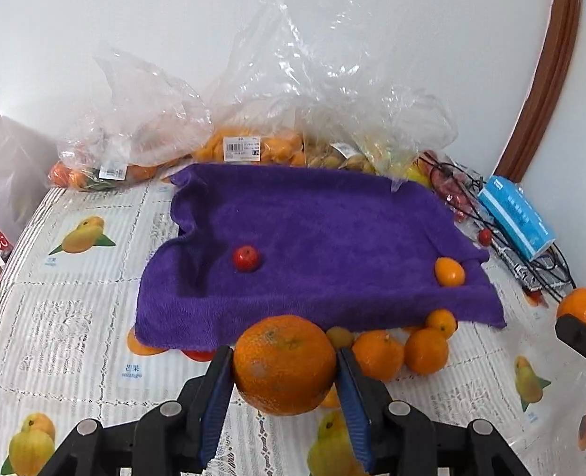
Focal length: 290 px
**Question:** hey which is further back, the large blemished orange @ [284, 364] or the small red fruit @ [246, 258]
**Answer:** small red fruit

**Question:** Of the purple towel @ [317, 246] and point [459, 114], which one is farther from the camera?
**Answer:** point [459, 114]

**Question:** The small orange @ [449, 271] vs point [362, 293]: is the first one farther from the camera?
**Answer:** Yes

